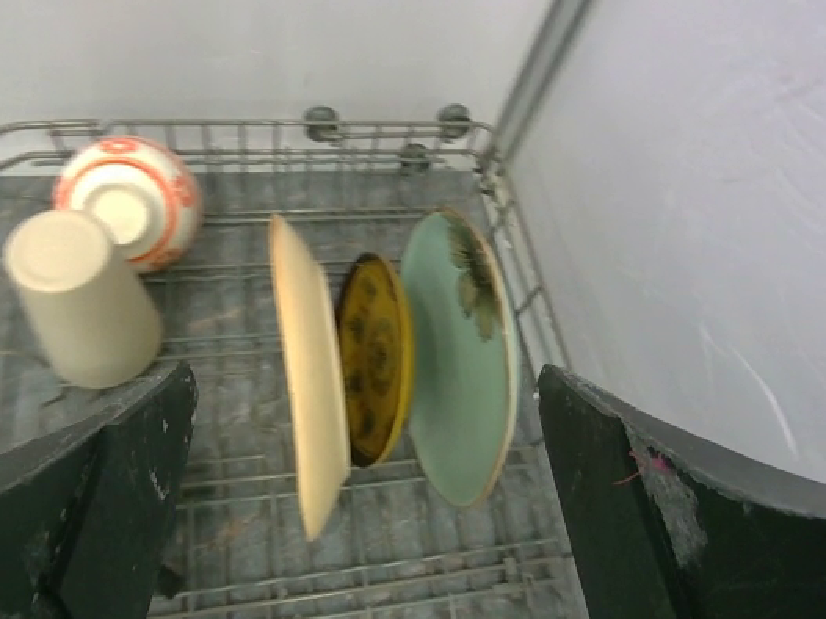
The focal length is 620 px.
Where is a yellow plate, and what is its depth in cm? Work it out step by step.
Location: (373, 314)
Edges: (366, 254), (388, 455)
Apparent size = sqrt((388 - 366)^2 + (455 - 254)^2) = 202 px
Real size: about 14.3 cm
Depth = focal length * real size / apparent size = 620 * 14.3 / 202 = 43.9 cm
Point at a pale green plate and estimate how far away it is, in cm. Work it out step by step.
Location: (464, 397)
Edges: (454, 211), (470, 506)
Apparent size = sqrt((470 - 454)^2 + (506 - 211)^2) = 295 px
Real size: about 18.3 cm
Depth = focal length * real size / apparent size = 620 * 18.3 / 295 = 38.5 cm
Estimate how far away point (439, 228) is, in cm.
42.9
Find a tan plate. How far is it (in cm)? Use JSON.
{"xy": [304, 309], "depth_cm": 31.5}
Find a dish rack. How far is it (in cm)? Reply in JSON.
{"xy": [413, 580], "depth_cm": 43.1}
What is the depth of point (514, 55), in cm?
57.8
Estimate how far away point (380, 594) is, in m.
0.43
